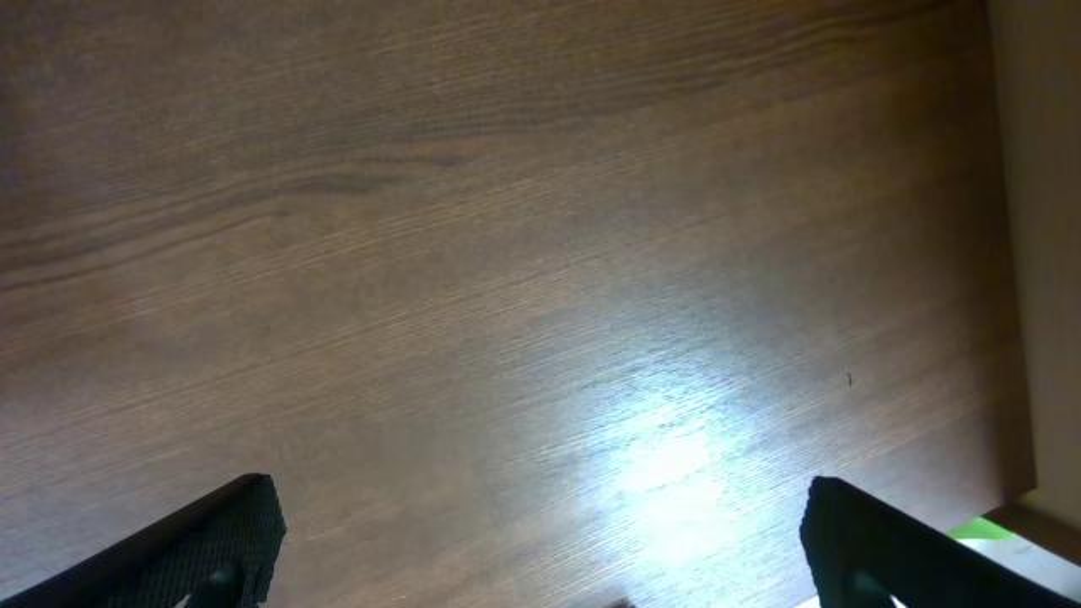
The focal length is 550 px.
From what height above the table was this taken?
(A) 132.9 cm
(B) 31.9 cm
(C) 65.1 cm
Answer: (B) 31.9 cm
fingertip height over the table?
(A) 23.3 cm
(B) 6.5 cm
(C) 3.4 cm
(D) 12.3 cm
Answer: (A) 23.3 cm
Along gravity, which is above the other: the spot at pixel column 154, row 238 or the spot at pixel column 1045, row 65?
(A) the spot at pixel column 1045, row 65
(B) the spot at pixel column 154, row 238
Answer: (A) the spot at pixel column 1045, row 65
